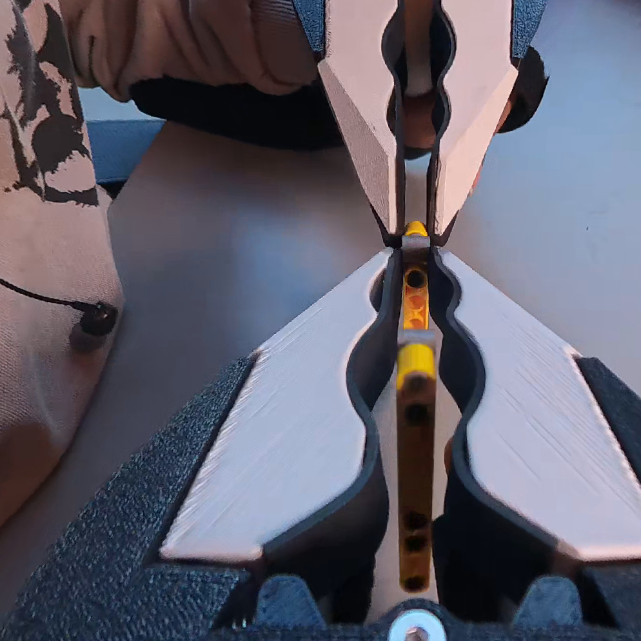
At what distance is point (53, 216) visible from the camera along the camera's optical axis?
0.781 feet

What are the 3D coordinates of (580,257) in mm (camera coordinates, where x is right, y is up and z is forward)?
(130, 31, 235)

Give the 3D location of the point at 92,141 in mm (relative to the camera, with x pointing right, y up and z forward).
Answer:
(-148, 123, 391)

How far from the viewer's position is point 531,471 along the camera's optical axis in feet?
0.229

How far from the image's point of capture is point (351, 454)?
0.253 ft

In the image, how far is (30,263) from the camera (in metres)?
0.224

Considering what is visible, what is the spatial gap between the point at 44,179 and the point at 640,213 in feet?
0.913

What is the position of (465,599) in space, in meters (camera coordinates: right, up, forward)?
(0.046, -0.086, 0.157)

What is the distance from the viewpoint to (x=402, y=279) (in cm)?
13.4

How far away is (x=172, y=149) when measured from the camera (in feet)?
1.150

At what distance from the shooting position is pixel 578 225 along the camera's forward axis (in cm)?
24.9

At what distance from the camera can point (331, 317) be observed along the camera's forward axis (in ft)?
0.351

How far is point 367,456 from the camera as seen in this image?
0.249 feet
